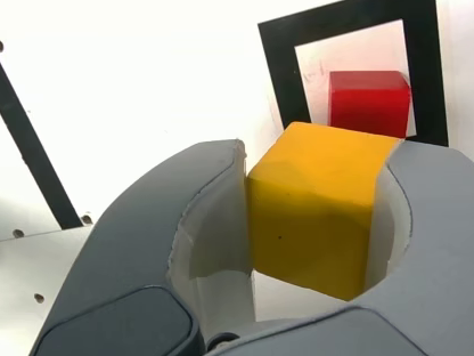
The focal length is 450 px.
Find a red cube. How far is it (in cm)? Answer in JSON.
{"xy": [368, 103], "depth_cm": 23.1}
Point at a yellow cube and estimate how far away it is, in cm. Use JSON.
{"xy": [317, 209], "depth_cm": 11.4}
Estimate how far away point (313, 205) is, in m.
0.114
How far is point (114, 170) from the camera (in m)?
0.317
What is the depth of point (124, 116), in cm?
29.7
